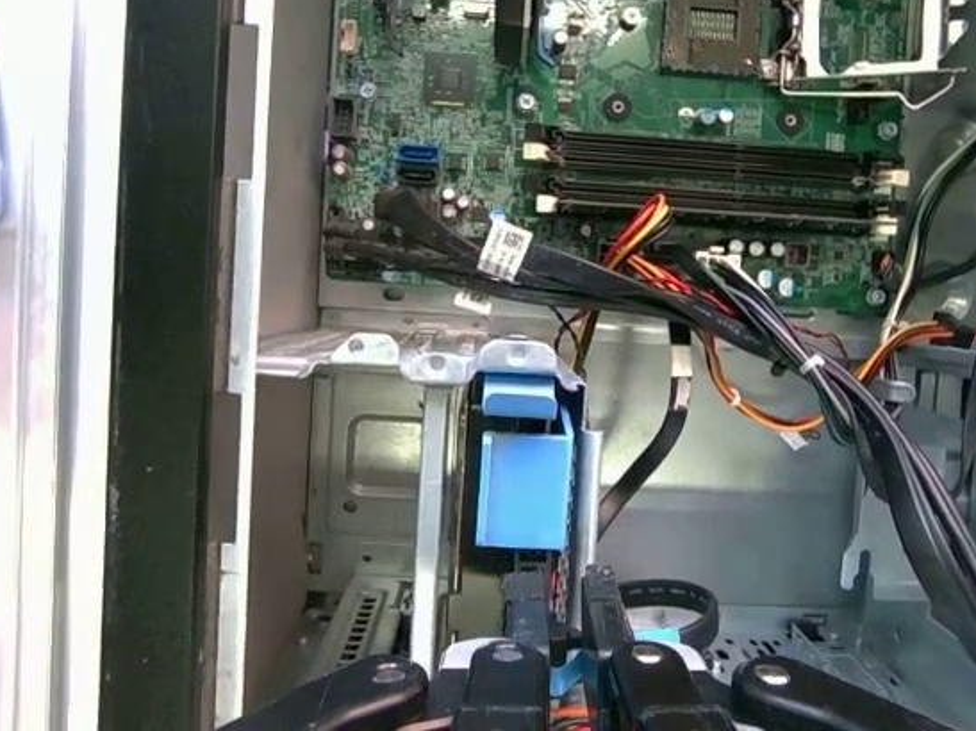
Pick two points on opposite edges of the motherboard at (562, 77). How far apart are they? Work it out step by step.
Actual size ≈ 22.9 cm
Edges: (333, 66), (885, 94)
Apparent size = sqrt((885 - 333)^2 + (94 - 66)^2) = 553 px
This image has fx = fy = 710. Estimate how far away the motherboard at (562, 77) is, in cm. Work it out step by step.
Distance from the camera = focal length * actual size / apparent size = 710 * 22.9 / 553 = 29.4 cm
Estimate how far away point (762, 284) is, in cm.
29.8
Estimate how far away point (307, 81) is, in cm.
26.3
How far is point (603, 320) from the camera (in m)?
0.314
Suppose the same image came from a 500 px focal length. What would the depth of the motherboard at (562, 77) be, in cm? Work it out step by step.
Distance from the camera = focal length * actual size / apparent size = 500 * 22.9 / 553 = 20.7 cm
